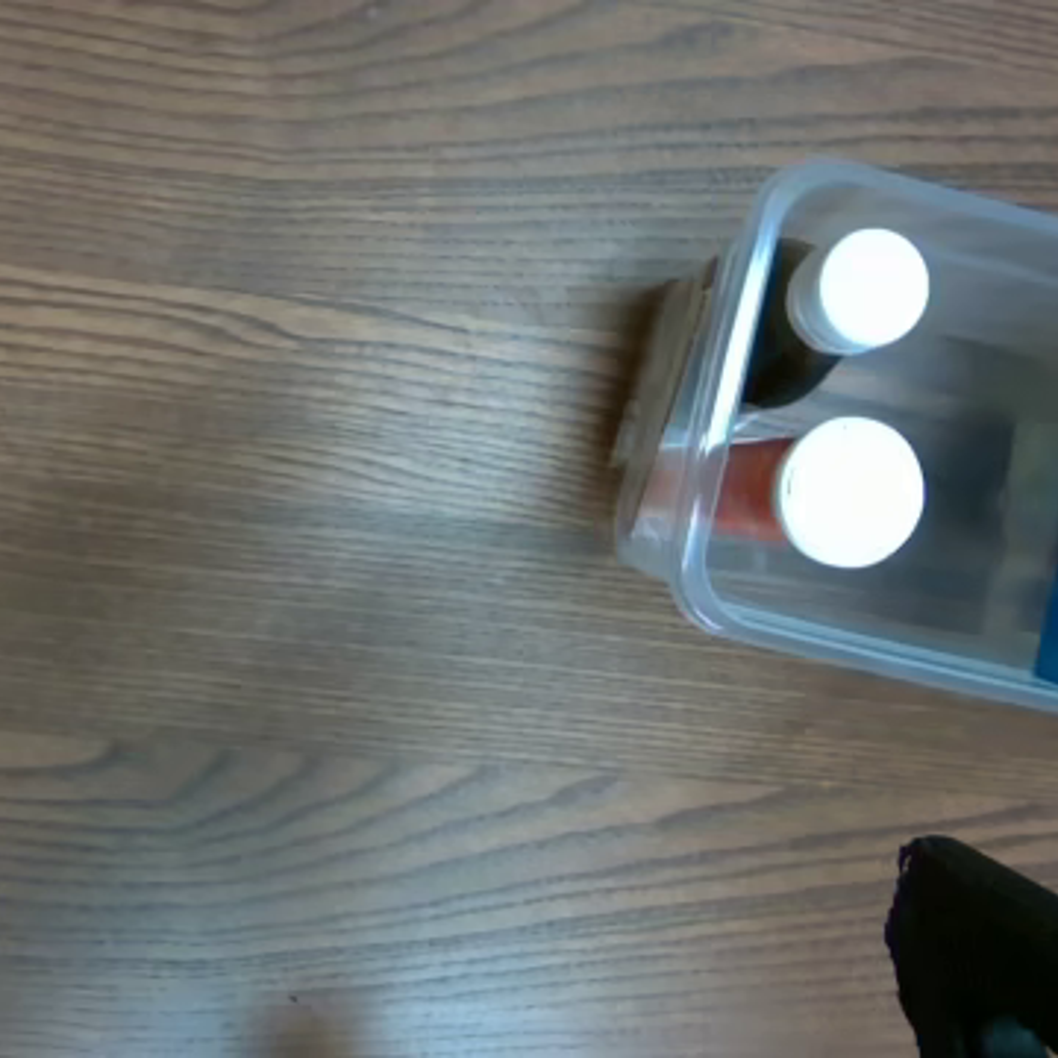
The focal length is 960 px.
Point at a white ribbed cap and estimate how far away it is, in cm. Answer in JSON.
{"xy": [862, 280], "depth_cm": 23.7}
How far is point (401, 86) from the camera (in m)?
0.335
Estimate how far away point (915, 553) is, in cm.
37.0
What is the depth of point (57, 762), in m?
0.335
